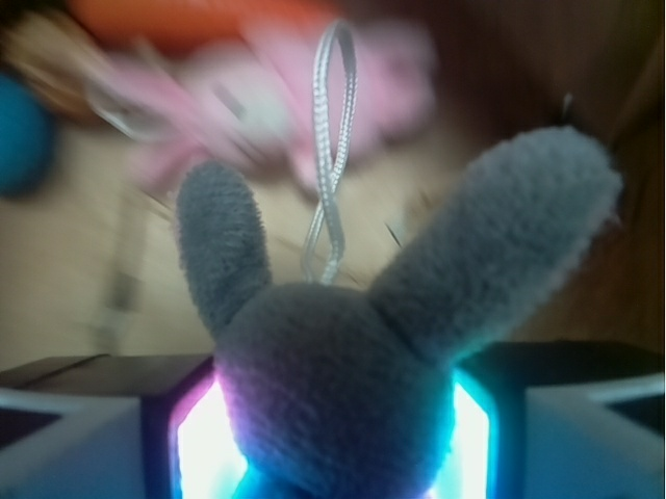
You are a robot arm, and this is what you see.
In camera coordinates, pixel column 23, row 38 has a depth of 4.3 inches.
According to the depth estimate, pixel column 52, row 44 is 4.4 inches from the camera.
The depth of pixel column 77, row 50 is 4.5 inches.
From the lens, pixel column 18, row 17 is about 4.2 inches away.
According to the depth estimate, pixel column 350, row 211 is 5.3 inches from the camera.
